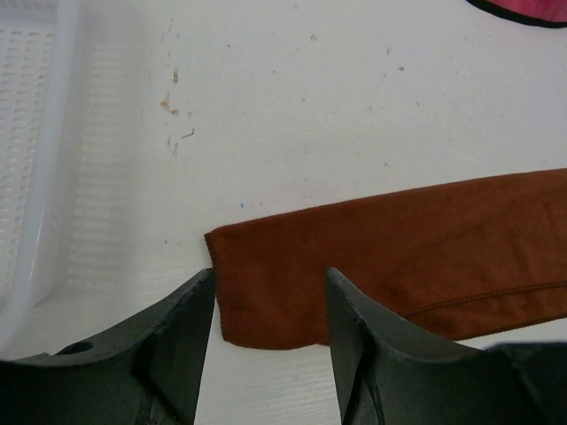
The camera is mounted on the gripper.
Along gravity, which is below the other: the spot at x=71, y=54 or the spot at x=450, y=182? the spot at x=450, y=182
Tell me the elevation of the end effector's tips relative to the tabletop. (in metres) 0.176m
